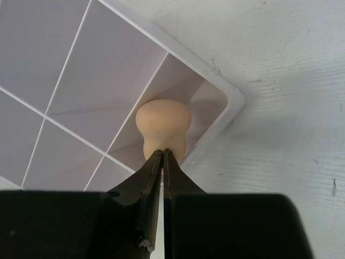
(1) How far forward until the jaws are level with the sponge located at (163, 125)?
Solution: 1.1 cm
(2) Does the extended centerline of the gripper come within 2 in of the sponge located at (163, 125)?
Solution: yes
